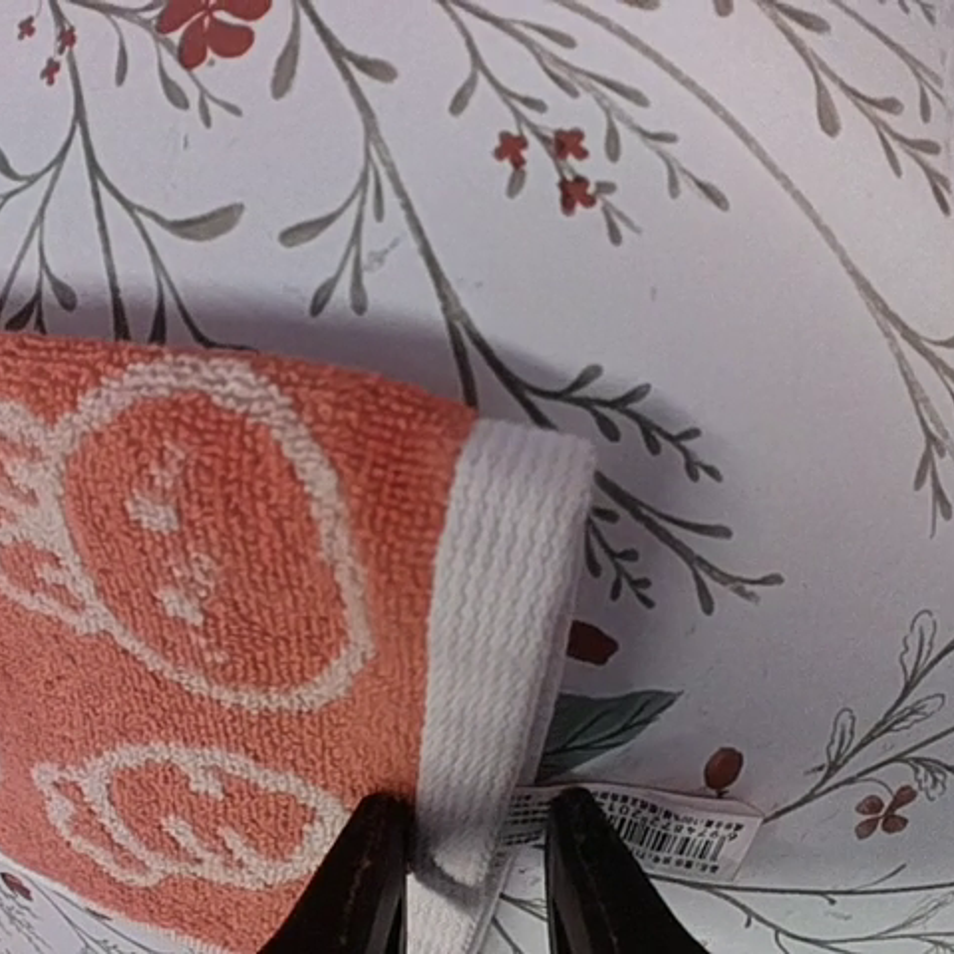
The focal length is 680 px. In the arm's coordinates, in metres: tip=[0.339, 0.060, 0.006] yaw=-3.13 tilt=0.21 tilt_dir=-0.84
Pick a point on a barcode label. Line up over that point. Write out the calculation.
Barcode label: at (672, 833)
Going straight down, the gripper lands at: (475, 819)
Offset right in the image ≈ 0.031 m
Offset up in the image ≈ -0.004 m
Image right, in the arm's axes = (cos(yaw), sin(yaw)) = (cos(-3.13), sin(-3.13)) = (-1.000, -0.012)
Image up, in the arm's axes = (-sin(yaw), cos(yaw)) = (0.012, -1.000)
Move = offset right × image right + offset up × image up = 0.031 × (-1.000, -0.012) + (-0.004) × (0.012, -1.000) = (-0.031, 0.004) m
Goal = tip + move = (0.339, 0.060) + (-0.031, 0.004) = (0.308, 0.064) m
Length of the move = √((-0.031)² + 0.004²) = 0.031 m
Lined up already (within 0.02 m)? 0.031 ≥ 0.02, so no
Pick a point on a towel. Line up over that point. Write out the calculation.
Towel: at (165, 605)
Going straight down, the gripper lands at: (475, 819)
Offset right in the image ≈ -0.041 m
Offset up in the image ≈ 0.035 m
Image right, in the arm's axes = (cos(yaw), sin(yaw)) = (cos(-3.13), sin(-3.13)) = (-1.000, -0.012)
Image up, in the arm's axes = (-sin(yaw), cos(yaw)) = (0.012, -1.000)
Move = offset right × image right + offset up × image up = -0.041 × (-1.000, -0.012) + 0.035 × (0.012, -1.000) = (0.041, -0.035) m
Goal = tip + move = (0.339, 0.060) + (0.041, -0.035) = (0.380, 0.025) m
Length of the move = √(0.041² + (-0.035)²) = 0.054 m
Lined up already (within 0.02 m)? 0.054 ≥ 0.02, so no
